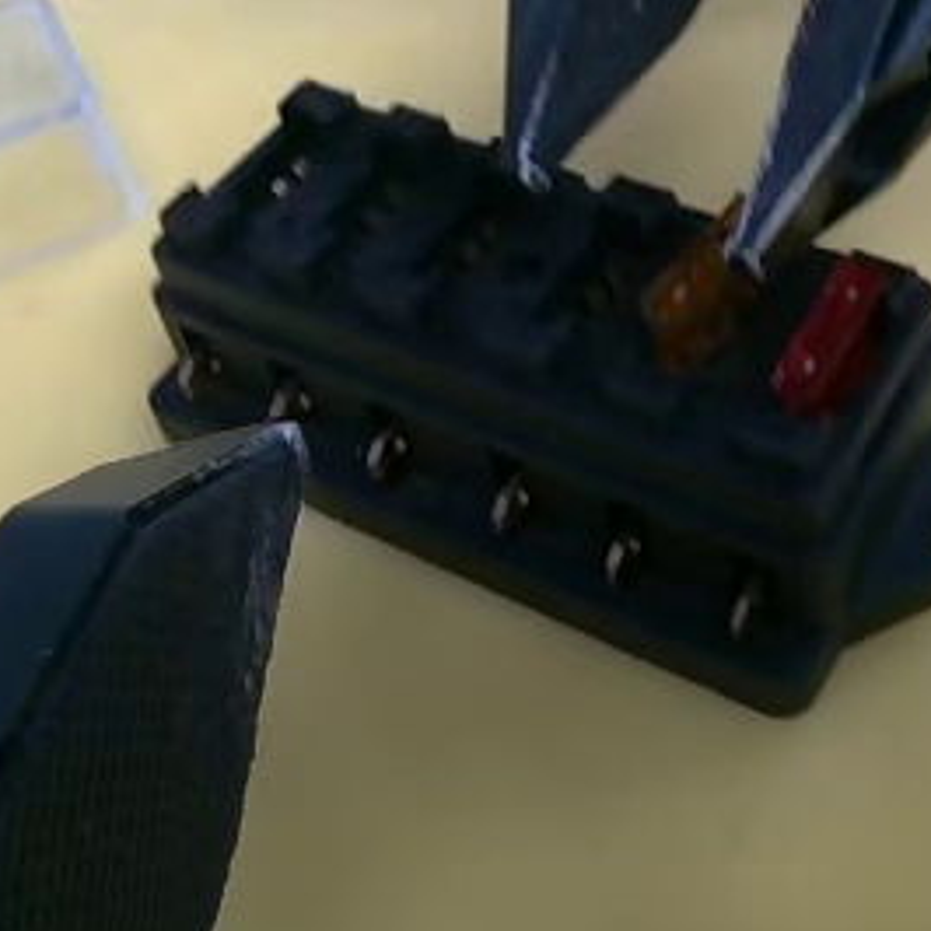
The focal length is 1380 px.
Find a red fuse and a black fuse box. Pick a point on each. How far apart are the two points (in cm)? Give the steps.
Red fuse: at (831, 351), depth ≈ 13.6 cm
Black fuse box: at (372, 288), depth ≈ 15.2 cm
Difference across the image ≈ 4.9 cm
Depth difference = 15.2 − 13.6 = 1.6 cm
Distance = √(difference across the image² + depth difference²) = √(4.9² + 1.6²) = 5.2 cm
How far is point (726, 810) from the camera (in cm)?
14.2
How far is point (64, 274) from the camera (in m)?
0.202
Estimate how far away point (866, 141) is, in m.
0.130
